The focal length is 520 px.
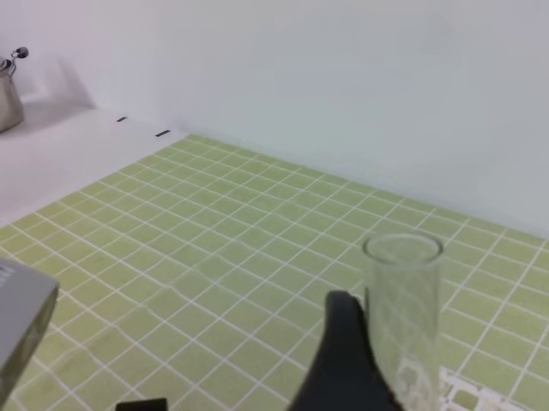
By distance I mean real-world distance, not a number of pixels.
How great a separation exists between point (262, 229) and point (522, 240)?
330 mm

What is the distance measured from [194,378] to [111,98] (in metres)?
0.842

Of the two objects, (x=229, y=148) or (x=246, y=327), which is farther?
(x=229, y=148)

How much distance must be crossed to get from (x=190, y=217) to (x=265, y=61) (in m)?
0.273

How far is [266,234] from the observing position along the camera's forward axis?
0.709 m

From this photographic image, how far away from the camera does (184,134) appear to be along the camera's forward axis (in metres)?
1.036

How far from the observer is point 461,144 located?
0.667 metres

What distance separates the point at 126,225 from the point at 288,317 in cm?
31.4

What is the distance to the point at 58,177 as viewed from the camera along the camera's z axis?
948mm

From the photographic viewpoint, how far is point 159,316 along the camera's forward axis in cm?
59.1

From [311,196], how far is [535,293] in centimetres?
32.9

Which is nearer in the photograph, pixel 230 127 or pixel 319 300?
pixel 319 300

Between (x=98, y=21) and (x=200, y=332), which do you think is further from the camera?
(x=98, y=21)

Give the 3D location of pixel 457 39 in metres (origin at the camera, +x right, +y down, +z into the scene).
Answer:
(0.221, -0.208, 0.605)

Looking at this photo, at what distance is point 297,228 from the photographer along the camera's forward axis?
2.342 ft

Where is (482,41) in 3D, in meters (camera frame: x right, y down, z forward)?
(0.243, -0.200, 0.588)

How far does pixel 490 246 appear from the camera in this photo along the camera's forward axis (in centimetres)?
64.4

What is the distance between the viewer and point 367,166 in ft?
2.578

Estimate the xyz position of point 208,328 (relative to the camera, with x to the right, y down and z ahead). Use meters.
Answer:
(-0.062, 0.118, 0.568)

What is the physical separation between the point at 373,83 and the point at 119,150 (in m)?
0.542

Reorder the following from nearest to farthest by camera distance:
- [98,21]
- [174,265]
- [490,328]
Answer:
[490,328] → [174,265] → [98,21]

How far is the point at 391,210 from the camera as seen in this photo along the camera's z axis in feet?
2.395

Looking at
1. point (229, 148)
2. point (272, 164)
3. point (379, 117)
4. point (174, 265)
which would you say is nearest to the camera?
point (174, 265)
